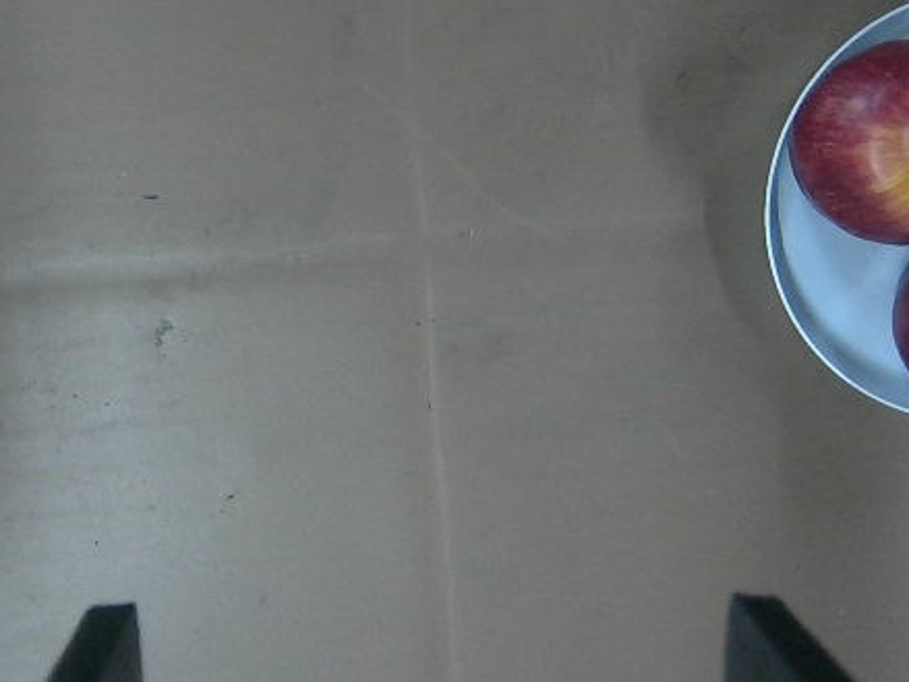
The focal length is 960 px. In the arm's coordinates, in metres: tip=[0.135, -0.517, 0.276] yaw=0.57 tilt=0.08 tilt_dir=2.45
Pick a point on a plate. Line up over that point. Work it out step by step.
Plate: pixel (837, 280)
Spot straight below the gripper: (401, 384)
Gap right in the image: about 0.189 m
Gap up in the image: about 0.043 m
Image right, in the arm's axes = (cos(yaw), sin(yaw)) = (cos(0.57), sin(0.57)) = (0.842, 0.540)
Image up, in the arm's axes = (-sin(yaw), cos(yaw)) = (-0.540, 0.842)
Move = gap right * image right + gap up * image up = 0.189 * (0.842, 0.540) + 0.043 * (-0.540, 0.842) = (0.136, 0.138) m
Goal = tip + move = (0.135, -0.517) + (0.136, 0.138) = (0.271, -0.379) m
Length of the move = sqrt(0.136^2 + 0.138^2) = 0.194 m
Lined up before the move (within 0.02 m)? 0.194 >= 0.02, so no
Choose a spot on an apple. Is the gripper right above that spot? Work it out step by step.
Apple: pixel (901, 139)
Spot straight below the gripper: (401, 384)
Gap right in the image: about 0.184 m
Gap up in the image: about 0.096 m
Image right, in the arm's axes = (cos(yaw), sin(yaw)) = (cos(0.57), sin(0.57)) = (0.842, 0.540)
Image up, in the arm's axes = (-sin(yaw), cos(yaw)) = (-0.540, 0.842)
Move = gap right * image right + gap up * image up = 0.184 * (0.842, 0.540) + 0.096 * (-0.540, 0.842) = (0.103, 0.180) m
Goal = tip + move = (0.135, -0.517) + (0.103, 0.180) = (0.238, -0.337) m
Length of the move = sqrt(0.103^2 + 0.180^2) = 0.207 m
Lined up (within 0.02 m)? 0.207 >= 0.02, so no
